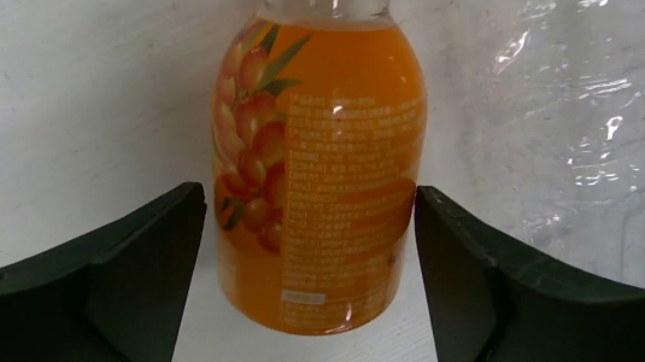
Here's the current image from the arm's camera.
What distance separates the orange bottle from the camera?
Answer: around 5 in
